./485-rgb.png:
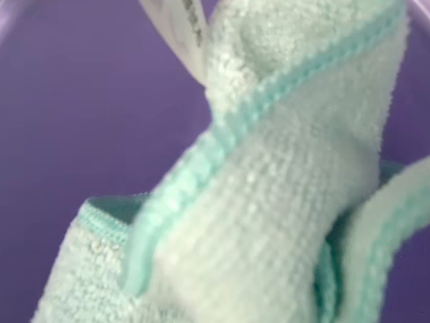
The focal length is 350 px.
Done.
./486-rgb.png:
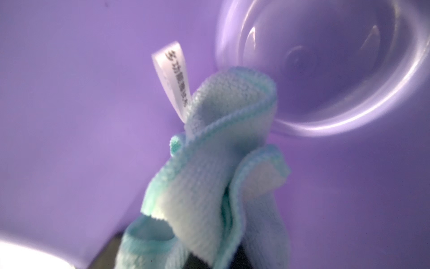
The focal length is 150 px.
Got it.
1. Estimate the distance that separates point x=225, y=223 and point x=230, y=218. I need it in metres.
0.003 m
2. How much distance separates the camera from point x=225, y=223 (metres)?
0.063 m
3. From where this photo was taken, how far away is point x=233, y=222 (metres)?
0.061 m
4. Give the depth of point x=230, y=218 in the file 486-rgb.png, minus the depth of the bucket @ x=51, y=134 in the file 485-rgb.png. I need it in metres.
-0.108 m
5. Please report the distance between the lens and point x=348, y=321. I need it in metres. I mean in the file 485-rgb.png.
0.052 m
